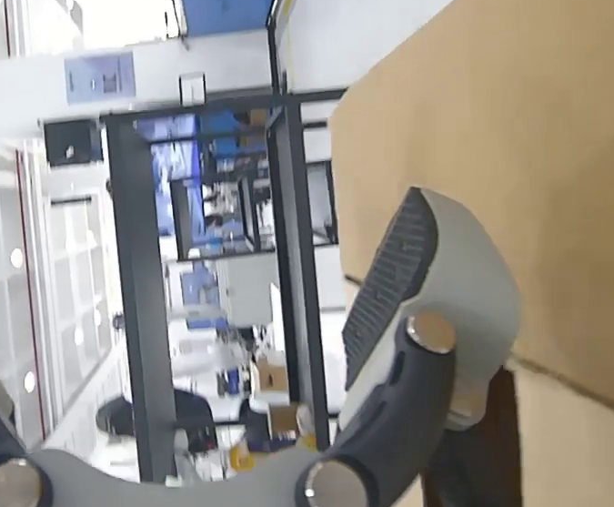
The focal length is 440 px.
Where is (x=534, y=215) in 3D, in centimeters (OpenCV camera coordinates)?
(5.7, -1.0, 12.8)

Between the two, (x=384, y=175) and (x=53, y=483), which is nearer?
(x=53, y=483)

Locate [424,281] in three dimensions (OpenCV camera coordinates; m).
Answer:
(0.020, 0.005, 0.086)

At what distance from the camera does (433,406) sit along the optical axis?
0.251 feet

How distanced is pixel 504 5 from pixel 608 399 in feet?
0.316

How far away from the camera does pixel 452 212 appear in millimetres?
95

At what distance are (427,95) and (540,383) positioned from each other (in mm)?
98

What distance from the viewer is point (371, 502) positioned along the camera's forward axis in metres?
0.065

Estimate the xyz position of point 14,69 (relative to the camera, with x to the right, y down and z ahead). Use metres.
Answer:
(-2.559, -1.550, 3.243)

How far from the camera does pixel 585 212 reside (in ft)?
0.364

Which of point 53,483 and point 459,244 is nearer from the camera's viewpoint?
point 53,483

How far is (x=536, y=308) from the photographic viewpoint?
137 mm

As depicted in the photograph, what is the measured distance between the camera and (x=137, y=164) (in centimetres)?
87.1

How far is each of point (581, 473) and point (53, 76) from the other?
4.220 meters

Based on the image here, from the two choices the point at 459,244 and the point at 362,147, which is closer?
the point at 459,244

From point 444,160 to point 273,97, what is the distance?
2.172ft

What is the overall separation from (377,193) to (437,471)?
6.75 inches

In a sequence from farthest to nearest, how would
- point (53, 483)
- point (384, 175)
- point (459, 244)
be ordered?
point (384, 175) → point (459, 244) → point (53, 483)

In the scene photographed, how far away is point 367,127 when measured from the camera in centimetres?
24.4

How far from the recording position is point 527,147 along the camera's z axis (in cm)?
12.4

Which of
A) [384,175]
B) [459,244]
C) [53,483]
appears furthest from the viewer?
[384,175]

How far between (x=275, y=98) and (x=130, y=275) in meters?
0.423

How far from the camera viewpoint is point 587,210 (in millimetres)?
110
